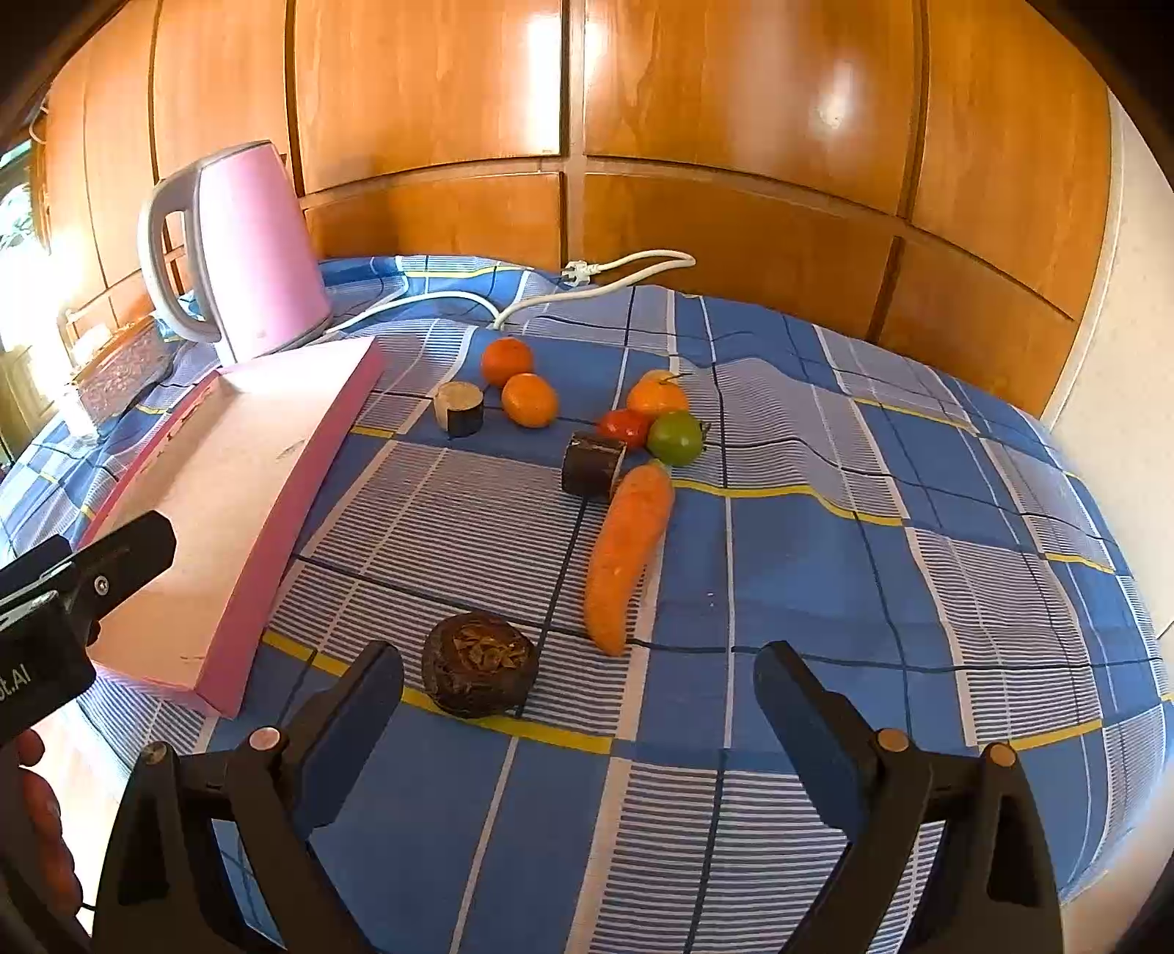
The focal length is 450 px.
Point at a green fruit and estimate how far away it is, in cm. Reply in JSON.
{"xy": [674, 435], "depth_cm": 25.9}
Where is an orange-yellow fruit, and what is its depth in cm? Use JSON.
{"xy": [527, 398], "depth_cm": 27.9}
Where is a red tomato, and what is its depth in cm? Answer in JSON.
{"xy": [625, 425], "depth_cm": 27.0}
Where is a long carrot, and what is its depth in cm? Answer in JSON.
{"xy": [642, 505], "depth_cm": 21.3}
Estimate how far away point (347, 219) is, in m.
0.453
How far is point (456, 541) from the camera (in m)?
0.221
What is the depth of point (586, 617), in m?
0.185
